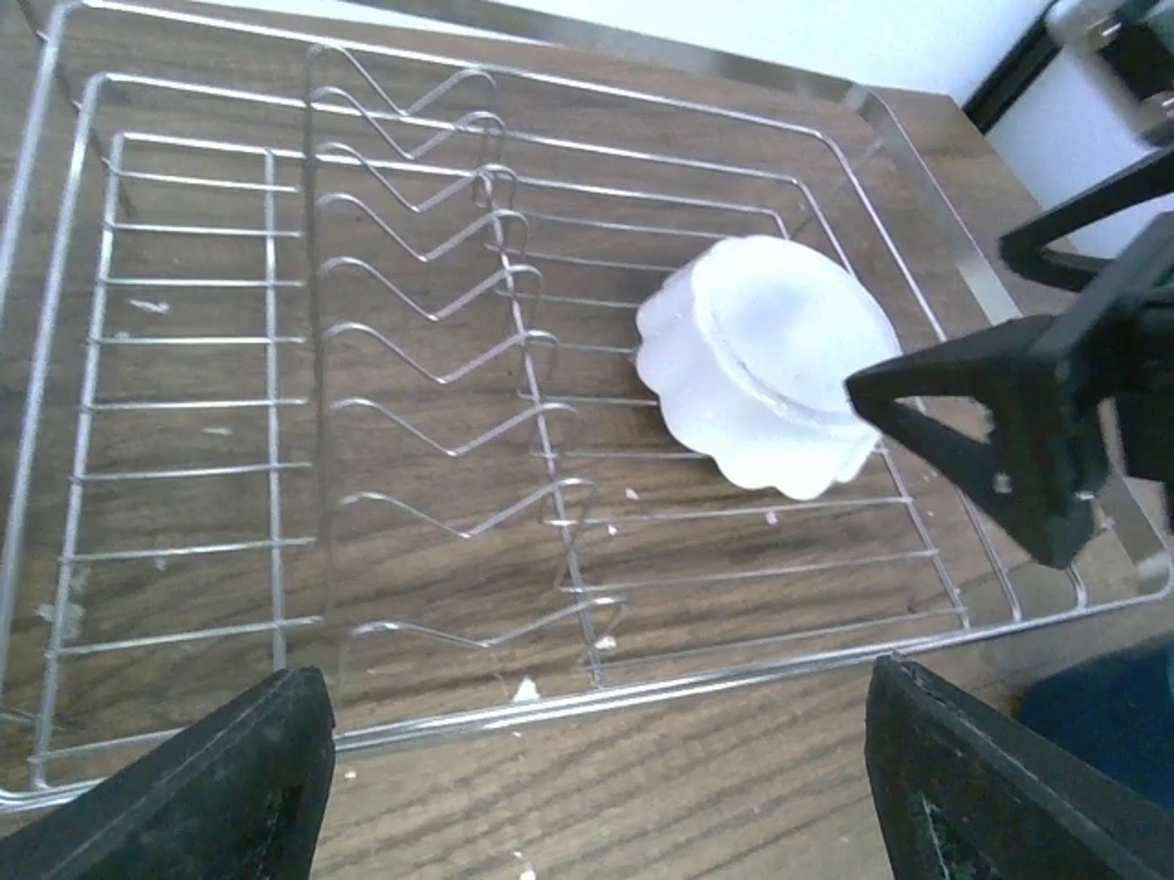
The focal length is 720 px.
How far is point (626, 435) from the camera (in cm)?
36.5
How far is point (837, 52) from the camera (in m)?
0.638
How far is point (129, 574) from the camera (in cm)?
25.6
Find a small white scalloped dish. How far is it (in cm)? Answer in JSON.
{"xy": [756, 330], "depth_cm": 33.2}
